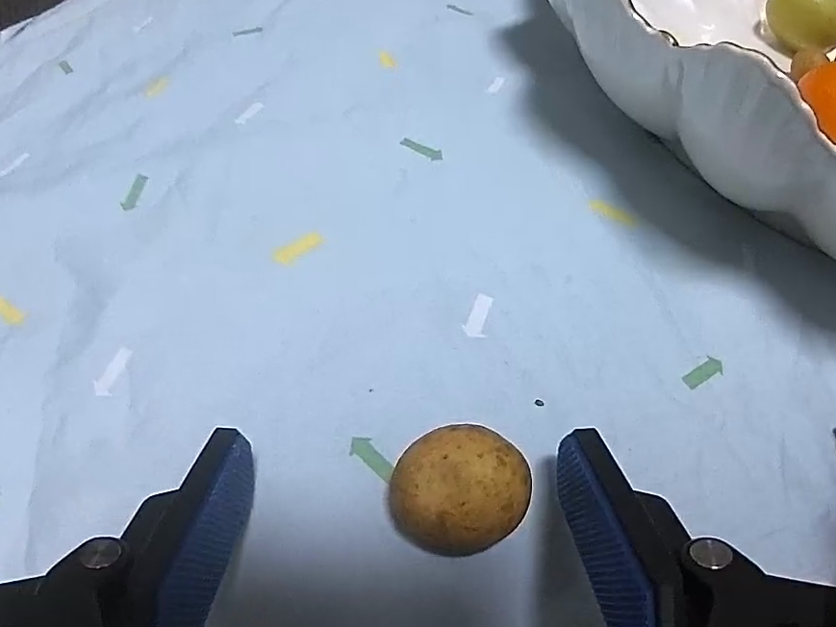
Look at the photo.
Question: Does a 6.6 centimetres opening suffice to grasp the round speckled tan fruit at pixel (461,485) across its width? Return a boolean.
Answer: True

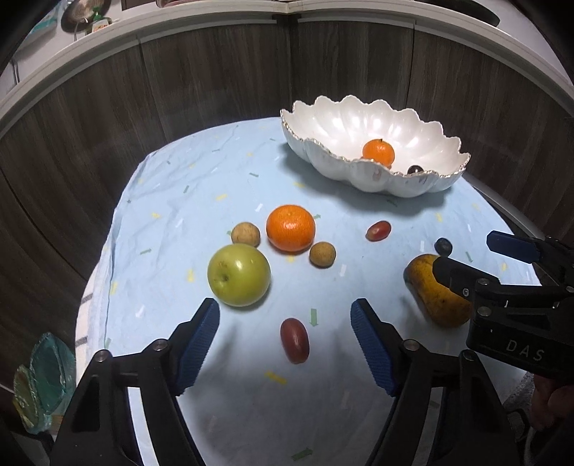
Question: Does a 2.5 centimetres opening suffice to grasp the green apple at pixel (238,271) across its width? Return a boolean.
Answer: False

